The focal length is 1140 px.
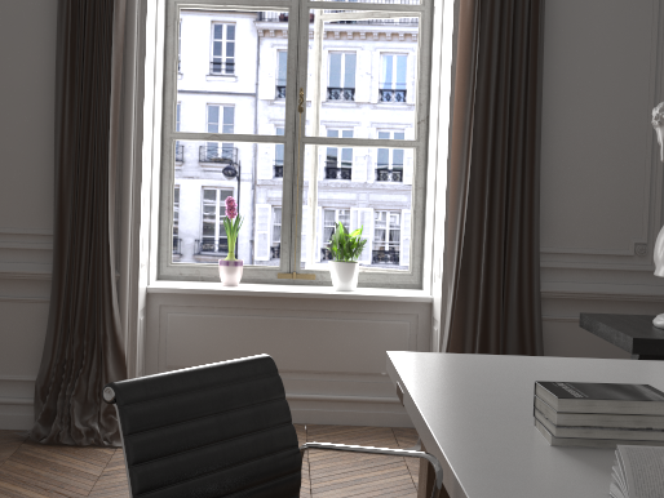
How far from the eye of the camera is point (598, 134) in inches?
220

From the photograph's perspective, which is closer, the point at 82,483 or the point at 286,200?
the point at 82,483

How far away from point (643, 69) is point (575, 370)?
2.62 m

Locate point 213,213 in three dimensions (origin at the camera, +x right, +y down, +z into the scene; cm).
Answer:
(-94, -28, 905)

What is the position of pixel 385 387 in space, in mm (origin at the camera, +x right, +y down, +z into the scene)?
(277, 722, 5985)

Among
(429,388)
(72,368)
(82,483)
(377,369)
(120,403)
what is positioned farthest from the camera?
(377,369)

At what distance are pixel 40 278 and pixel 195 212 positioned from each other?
3.58m

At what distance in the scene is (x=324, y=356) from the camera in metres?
5.96

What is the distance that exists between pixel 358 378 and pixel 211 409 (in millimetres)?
3858

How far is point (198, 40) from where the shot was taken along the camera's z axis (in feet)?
29.3

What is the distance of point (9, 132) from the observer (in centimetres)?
548

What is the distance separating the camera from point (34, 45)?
5.45m

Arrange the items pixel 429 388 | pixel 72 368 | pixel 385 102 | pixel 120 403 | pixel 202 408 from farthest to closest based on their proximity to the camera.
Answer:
1. pixel 385 102
2. pixel 72 368
3. pixel 429 388
4. pixel 202 408
5. pixel 120 403

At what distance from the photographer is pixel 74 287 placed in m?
5.42

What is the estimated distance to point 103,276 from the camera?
5406mm

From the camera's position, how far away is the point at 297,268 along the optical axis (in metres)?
6.23

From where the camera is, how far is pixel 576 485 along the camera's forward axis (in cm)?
211

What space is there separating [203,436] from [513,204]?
139 inches

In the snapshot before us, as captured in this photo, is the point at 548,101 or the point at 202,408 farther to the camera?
the point at 548,101

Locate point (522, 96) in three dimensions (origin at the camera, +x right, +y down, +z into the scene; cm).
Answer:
(90, -72, 543)

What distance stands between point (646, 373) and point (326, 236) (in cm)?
582

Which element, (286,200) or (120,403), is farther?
(286,200)

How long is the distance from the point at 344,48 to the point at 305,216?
1.37m
